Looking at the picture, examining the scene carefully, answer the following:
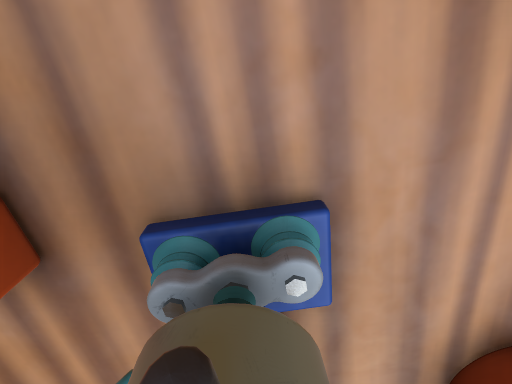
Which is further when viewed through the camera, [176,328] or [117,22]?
[117,22]

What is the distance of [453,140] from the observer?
4.73 inches

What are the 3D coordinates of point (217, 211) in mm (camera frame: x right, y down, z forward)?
(-19, 10, 129)

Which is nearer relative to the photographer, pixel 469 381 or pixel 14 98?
pixel 14 98

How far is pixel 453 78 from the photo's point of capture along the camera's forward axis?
110 millimetres

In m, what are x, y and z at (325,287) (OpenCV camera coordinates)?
(0.036, 0.050, 0.133)

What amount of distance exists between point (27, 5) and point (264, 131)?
3.87 inches

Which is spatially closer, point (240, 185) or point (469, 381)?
point (240, 185)

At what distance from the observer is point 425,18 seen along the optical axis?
0.330 ft

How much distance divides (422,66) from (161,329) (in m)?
0.13

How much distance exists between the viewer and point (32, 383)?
172mm

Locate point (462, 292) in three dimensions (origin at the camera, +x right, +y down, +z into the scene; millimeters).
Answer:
(127, 62, 158)

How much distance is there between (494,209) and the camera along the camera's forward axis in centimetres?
13.6

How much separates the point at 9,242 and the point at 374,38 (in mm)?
182

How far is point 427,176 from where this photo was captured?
12.7cm

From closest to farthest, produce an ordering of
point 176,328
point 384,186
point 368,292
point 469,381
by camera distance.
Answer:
point 176,328 < point 384,186 < point 368,292 < point 469,381

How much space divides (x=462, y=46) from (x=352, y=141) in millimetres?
56

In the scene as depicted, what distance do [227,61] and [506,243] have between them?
179 mm

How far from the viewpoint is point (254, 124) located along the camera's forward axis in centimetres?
11.3

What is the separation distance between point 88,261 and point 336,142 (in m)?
0.14

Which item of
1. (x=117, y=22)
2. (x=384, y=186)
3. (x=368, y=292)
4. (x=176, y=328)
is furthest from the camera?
(x=368, y=292)

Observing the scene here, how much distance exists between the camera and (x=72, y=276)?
0.460ft

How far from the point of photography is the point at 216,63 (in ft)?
0.34
